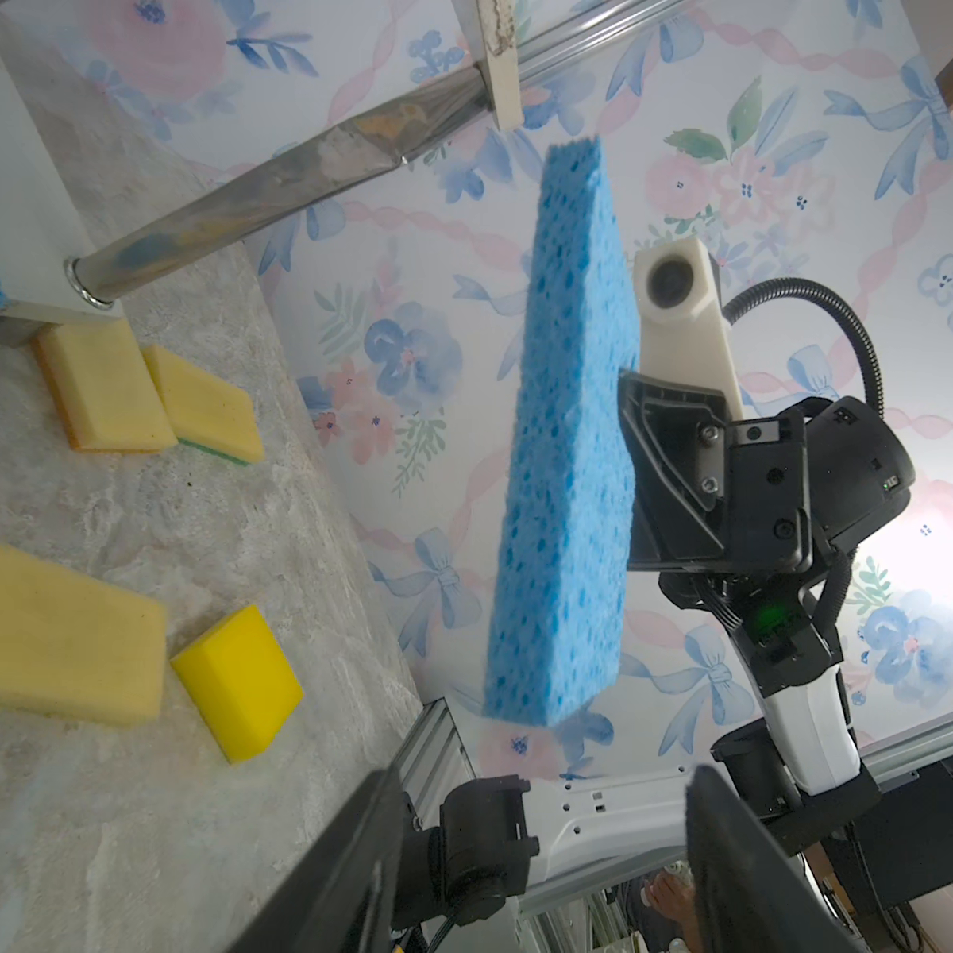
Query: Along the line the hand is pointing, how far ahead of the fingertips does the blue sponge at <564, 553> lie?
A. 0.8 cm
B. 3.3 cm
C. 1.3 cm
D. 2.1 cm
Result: B
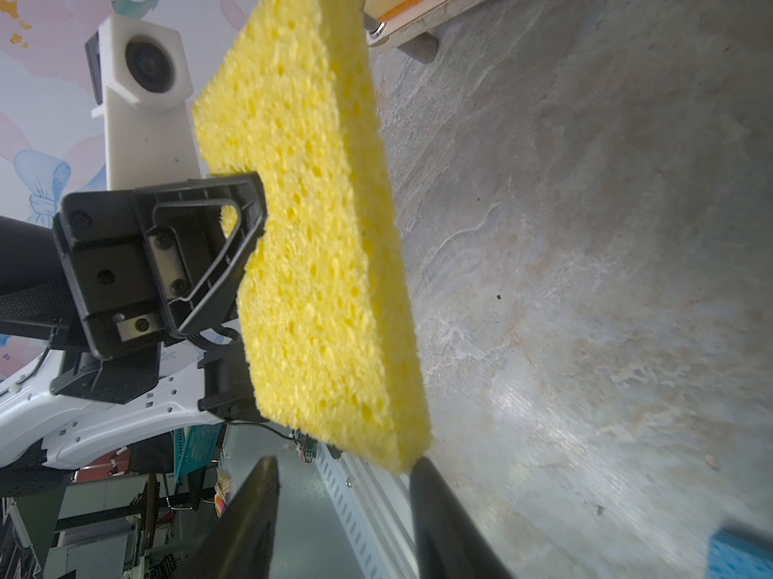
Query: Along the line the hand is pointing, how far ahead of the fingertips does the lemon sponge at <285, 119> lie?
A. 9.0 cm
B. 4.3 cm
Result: B
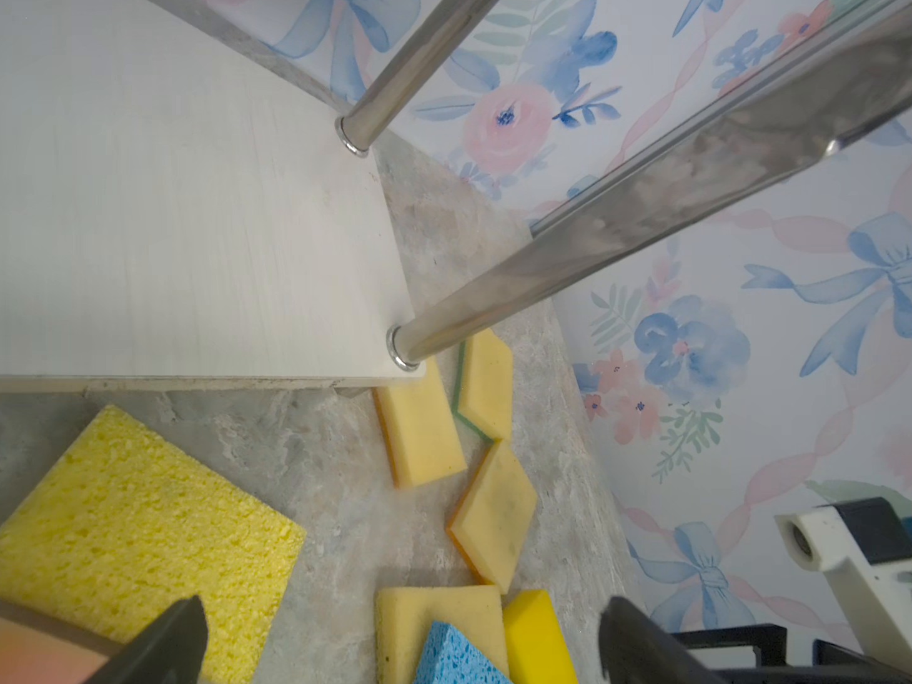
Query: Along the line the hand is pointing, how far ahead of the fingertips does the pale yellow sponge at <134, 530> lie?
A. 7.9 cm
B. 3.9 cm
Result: A
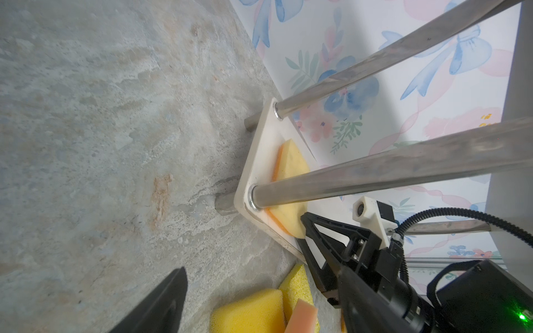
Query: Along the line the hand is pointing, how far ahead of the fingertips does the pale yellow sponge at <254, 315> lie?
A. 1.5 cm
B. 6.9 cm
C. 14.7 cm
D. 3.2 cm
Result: B
